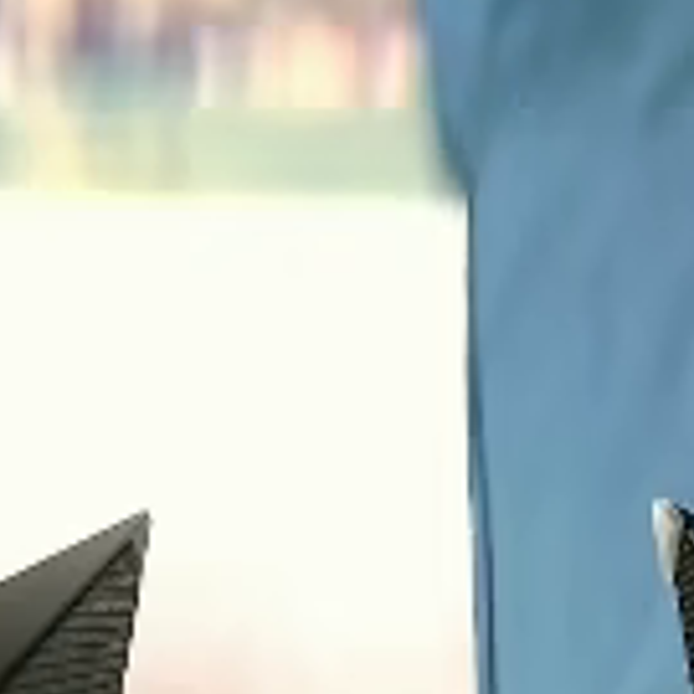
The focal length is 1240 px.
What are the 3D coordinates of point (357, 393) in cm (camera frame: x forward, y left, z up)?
(28.4, -0.2, -1.1)

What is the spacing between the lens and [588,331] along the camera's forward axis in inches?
11.09

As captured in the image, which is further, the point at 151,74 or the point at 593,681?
the point at 593,681

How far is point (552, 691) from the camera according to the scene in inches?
13.95

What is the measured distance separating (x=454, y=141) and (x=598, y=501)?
11.1 centimetres

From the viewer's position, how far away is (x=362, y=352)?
0.28 meters

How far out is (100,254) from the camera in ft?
0.84

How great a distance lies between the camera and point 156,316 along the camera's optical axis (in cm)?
26.6

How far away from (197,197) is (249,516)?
8.7cm

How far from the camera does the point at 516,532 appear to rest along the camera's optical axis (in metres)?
0.32

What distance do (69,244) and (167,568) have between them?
0.309ft

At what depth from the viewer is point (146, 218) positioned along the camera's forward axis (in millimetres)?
253

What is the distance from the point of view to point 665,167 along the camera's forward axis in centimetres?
26.0

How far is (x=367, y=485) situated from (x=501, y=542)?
0.04 metres

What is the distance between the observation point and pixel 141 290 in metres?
0.26

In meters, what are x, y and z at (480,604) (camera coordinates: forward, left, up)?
(0.330, -0.036, -0.069)

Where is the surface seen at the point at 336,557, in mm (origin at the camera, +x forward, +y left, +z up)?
(313, 3, -54)

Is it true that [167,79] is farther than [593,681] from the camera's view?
No

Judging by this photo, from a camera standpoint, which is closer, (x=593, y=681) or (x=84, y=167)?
(x=84, y=167)

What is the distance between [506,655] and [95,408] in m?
0.14

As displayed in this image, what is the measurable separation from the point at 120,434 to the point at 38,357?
0.089 feet
